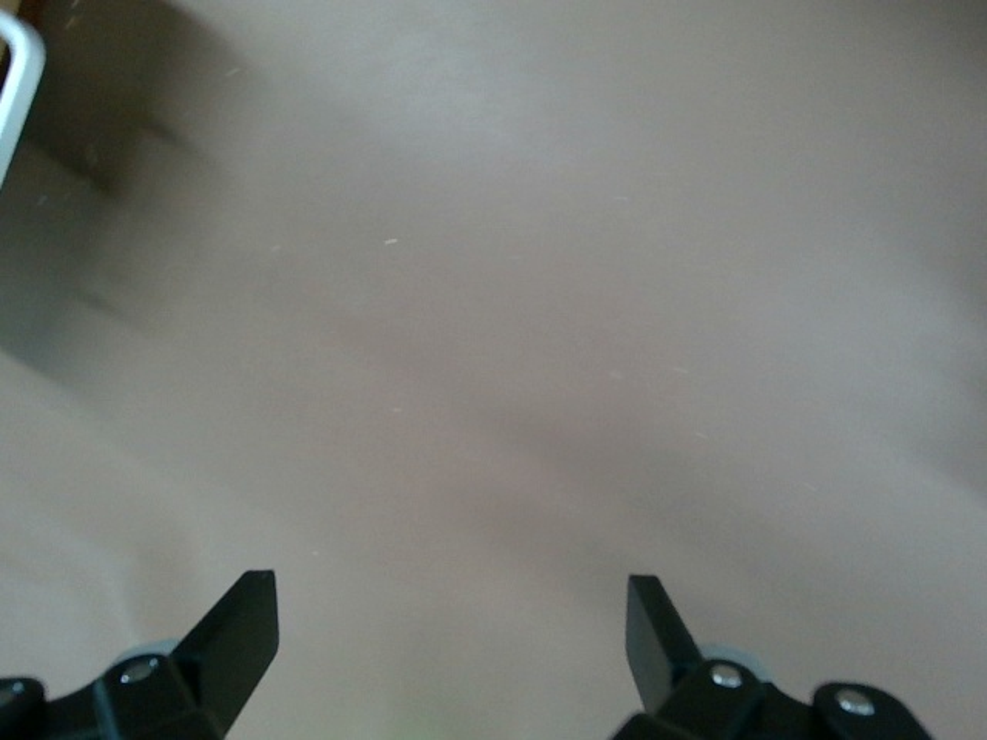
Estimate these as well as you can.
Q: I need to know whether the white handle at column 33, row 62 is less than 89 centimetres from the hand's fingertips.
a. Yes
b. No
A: a
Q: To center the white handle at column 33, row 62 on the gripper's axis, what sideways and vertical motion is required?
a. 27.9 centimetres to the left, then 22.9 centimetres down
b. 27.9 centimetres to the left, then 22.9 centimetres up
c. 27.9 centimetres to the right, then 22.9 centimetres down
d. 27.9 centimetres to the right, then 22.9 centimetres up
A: b
